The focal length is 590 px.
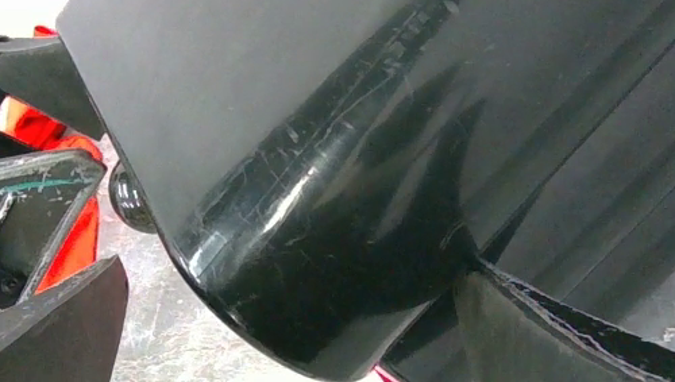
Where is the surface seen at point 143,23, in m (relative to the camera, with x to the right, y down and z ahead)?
(-0.058, -0.050, 0.170)

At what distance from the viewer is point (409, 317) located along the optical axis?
0.432 feet

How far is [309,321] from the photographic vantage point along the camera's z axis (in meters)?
0.120

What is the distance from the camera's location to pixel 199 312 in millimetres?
384

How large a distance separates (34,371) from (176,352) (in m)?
0.307

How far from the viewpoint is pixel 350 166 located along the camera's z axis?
0.113 m

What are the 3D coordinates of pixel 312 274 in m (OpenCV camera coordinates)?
(-0.005, 0.017, 0.118)

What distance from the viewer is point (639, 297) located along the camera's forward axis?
0.759ft

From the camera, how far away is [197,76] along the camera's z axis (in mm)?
141

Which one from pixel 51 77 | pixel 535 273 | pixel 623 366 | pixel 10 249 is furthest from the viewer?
pixel 51 77

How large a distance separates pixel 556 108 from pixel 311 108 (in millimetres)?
48

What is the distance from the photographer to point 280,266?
4.57 inches

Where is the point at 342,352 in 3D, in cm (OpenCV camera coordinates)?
(0.1, 3.5, 12.6)

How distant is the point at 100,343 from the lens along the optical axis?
126mm

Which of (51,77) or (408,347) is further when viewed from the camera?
(51,77)

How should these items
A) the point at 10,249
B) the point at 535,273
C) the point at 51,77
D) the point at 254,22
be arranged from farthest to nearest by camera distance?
the point at 51,77
the point at 10,249
the point at 535,273
the point at 254,22

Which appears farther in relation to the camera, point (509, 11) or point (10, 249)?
point (10, 249)

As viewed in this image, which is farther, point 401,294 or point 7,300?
point 7,300

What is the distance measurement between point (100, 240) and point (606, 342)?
46.4 cm

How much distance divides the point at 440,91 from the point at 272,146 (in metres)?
0.035

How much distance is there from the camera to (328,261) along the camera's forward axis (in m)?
0.118
